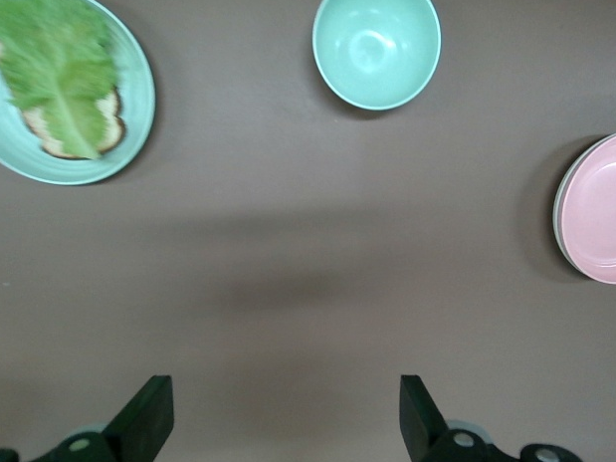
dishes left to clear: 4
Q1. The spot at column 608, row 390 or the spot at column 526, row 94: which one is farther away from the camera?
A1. spot at column 608, row 390

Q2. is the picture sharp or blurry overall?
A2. fairly sharp, slightly soft

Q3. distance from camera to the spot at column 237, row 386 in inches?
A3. 20.2

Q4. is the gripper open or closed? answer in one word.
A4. open

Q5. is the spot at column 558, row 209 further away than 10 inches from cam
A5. Yes.

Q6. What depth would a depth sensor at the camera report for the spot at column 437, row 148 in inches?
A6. 18.8

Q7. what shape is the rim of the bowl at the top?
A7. the bowl's rim is round.

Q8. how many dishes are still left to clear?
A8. 4 dishes

